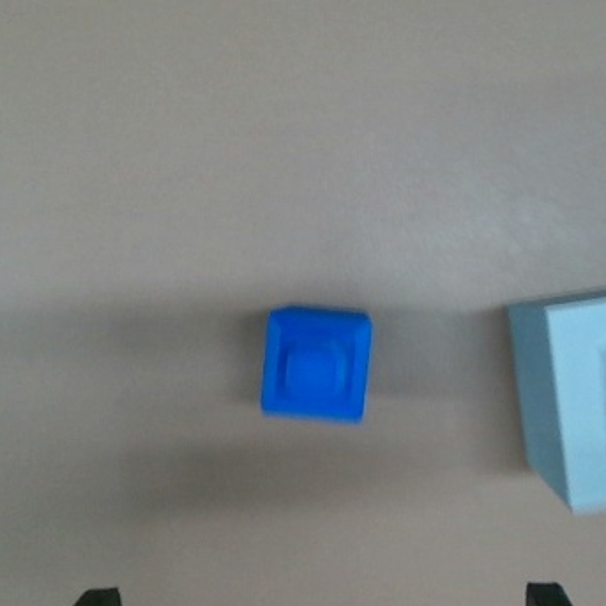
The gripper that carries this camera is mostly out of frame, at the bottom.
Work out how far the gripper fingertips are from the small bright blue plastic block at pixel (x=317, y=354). Approximately 5.7 in.
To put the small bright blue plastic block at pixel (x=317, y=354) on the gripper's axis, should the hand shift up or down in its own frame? Up.
